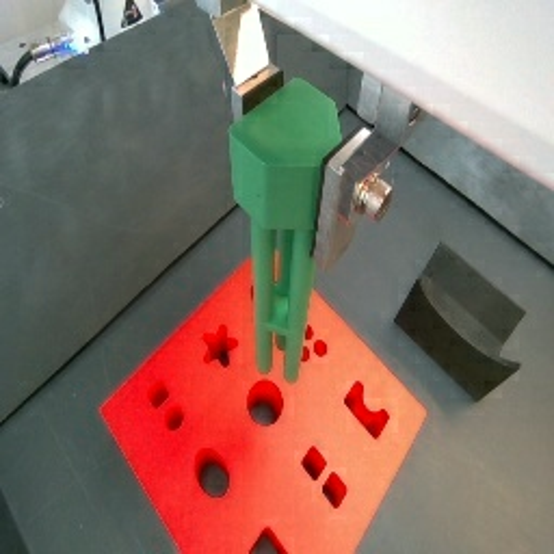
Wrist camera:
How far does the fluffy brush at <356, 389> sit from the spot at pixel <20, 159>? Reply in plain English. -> I don't see any fluffy brush in this image.
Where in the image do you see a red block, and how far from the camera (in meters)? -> <265, 412>, 0.37 metres
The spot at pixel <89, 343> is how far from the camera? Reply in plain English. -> Roughly 0.40 metres from the viewpoint.
